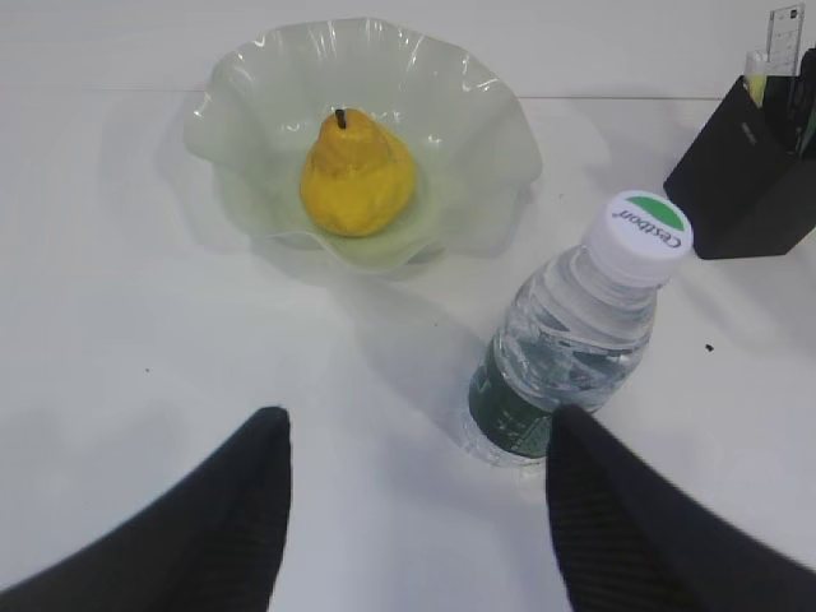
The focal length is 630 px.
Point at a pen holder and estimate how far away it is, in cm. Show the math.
Location: (743, 191)
Endpoints: (740, 78), (740, 256)
Apparent size = 256 - 78 = 178 px
True size: about 12.1 cm
Depth = focal length * true size / apparent size = 630 * 12.1 / 178 = 42.8 cm
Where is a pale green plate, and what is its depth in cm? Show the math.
Location: (270, 94)
Endpoints: (204, 93), (520, 189)
Apparent size = sqrt((520 - 204)^2 + (189 - 93)^2) = 330 px
True size: about 20.7 cm
Depth = focal length * true size / apparent size = 630 * 20.7 / 330 = 39.5 cm
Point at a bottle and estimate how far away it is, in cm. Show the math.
Location: (570, 341)
Endpoints: (516, 297), (638, 363)
Apparent size = sqrt((638 - 516)^2 + (363 - 297)^2) = 139 px
True size: about 5.6 cm
Depth = focal length * true size / apparent size = 630 * 5.6 / 139 = 25.4 cm
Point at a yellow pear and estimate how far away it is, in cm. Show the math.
Location: (358, 177)
Endpoints: (334, 232), (382, 126)
Apparent size = sqrt((382 - 334)^2 + (232 - 126)^2) = 116 px
True size: about 6.9 cm
Depth = focal length * true size / apparent size = 630 * 6.9 / 116 = 37.5 cm
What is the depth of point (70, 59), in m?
0.469
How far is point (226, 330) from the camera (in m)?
0.363
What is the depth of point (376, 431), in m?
0.342
